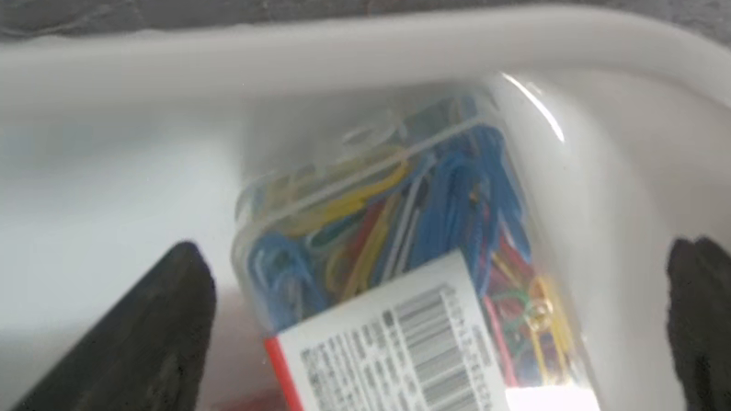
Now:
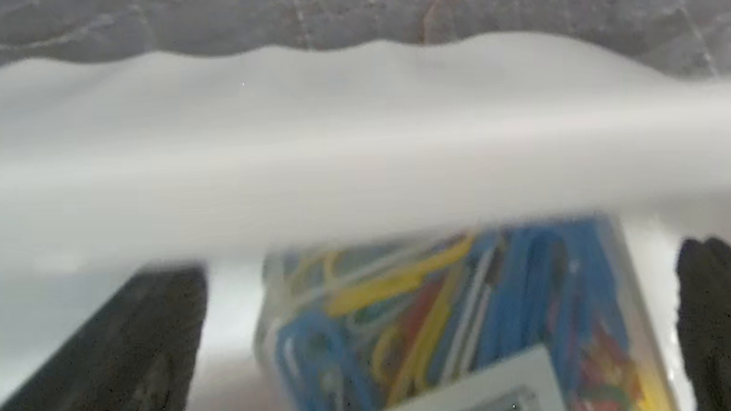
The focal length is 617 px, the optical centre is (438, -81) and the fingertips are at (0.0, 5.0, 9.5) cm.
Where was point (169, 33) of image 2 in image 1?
[156, 20]
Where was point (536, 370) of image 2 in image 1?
[454, 270]
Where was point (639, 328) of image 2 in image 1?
[537, 240]
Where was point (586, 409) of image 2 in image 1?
[494, 302]
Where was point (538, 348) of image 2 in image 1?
[455, 253]
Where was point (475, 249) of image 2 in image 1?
[407, 180]
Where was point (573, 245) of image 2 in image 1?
[485, 176]
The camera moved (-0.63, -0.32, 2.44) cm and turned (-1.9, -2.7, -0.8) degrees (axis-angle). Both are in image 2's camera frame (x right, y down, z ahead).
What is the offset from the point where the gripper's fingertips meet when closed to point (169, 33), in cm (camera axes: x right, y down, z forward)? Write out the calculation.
In image 1: (156, 20)
Lens distortion: small
With the camera's turn undone = (156, 20) rotated by (1.9, 2.7, 0.8) degrees = (190, -6)
Disparity in y = -6 - 33 = -39 px
Pixels from centre = -6 - (-81) = 75 px
Depth = (focal length * move down - pixels from centre * move ahead) / disparity = (617 * (-0.32) - 75 * 2.44) / (-39) = (-197.44 - 183) / (-39) = -380.44 / (-39) = 9.8 cm
Right of the camera = (x - centre x) * depth / focal length = (169 - 438) * 9.8 / 617 = -4.3 cm
Down from the camera = (y - centre y) * depth / focal length = (33 - (-81)) * 9.8 / 617 = 1.8 cm
Offset = (right, down, depth) - fingertips = (-4.3, 1.8, 9.8) - (0.0, 5.0, 9.5) = (-4.3, -3.2, 0.3) cm
Between the fingers? no
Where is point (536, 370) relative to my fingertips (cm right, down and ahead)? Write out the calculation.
In image 1: (454, 270)
Lens distortion: small
With the camera's turn undone = (454, 270) rotated by (1.9, 2.7, 0.8) degrees = (478, 245)
Disparity in y = 245 - 370 = -125 px
Pixels from centre = 245 - (-81) = 326 px
Depth = (focal length * move down - pixels from centre * move ahead) / disparity = (617 * (-0.32) - 326 * 2.44) / (-125) = (-197.44 - 795.44) / (-125) = -992.88 / (-125) = 7.9 cm
Right of the camera ~ 1.3 cm
Down from the camera ~ 5.4 cm
Offset = (right, down, depth) - fingertips = (1.3, 5.4, 7.9) - (0.0, 5.0, 9.5) = (1.3, 0.4, -1.6) cm
Between the fingers? yes
